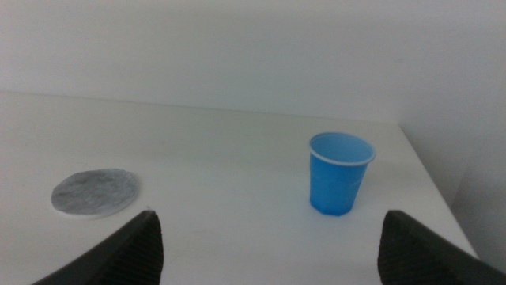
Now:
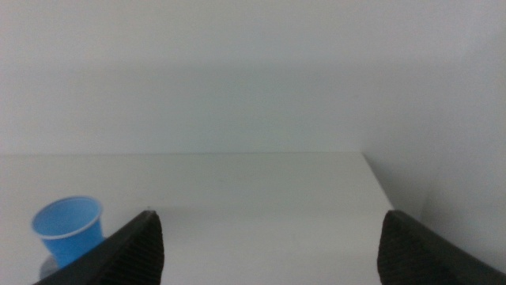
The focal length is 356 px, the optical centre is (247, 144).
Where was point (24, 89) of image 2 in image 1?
[57, 24]
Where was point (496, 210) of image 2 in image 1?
out of view
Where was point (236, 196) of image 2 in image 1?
[262, 150]
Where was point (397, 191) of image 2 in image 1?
[432, 171]
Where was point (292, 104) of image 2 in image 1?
[330, 64]
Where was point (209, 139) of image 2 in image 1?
[238, 95]
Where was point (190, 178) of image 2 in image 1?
[216, 130]
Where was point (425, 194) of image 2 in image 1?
[462, 178]
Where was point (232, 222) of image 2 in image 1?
[257, 170]
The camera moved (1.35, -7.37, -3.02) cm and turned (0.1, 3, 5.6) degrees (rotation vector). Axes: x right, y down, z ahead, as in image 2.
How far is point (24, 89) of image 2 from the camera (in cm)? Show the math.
In image 1: (57, 24)
Lens distortion: small
With the camera's turn undone = (57, 24) rotated by (-0.1, -3, -5.6) degrees = (21, 42)
Disparity in y = 42 - 89 = -47 px
Pixels from centre = 42 - 144 = -102 px
Depth = (focal length * move down - pixels from centre * move ahead) / disparity = (356 * (-7.37) - (-102) * (-3.02)) / (-47) = (-2623.72 - 308.04) / (-47) = -2931.76 / (-47) = 62.4 cm
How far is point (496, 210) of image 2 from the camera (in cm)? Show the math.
In image 1: out of view, so can't triangulate
Estimated depth ~ 52.2 cm
